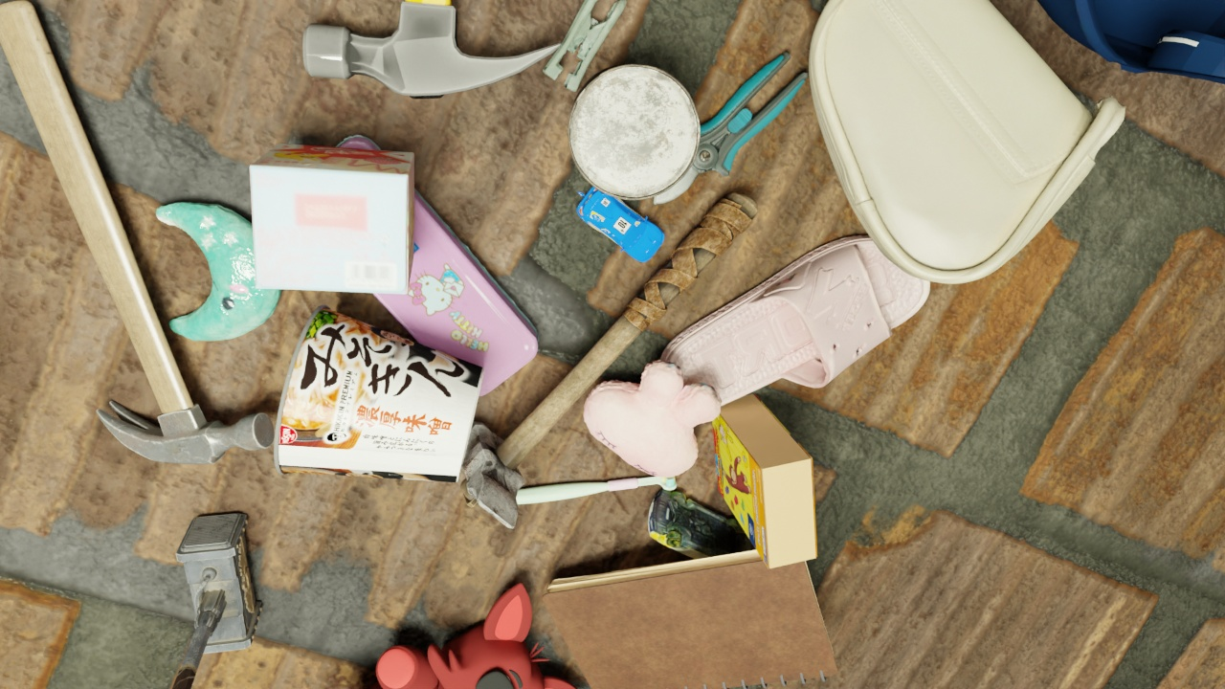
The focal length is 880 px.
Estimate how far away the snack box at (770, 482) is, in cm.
72.2
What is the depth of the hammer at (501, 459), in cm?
68.1
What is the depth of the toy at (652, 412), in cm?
71.4
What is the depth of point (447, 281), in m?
0.644
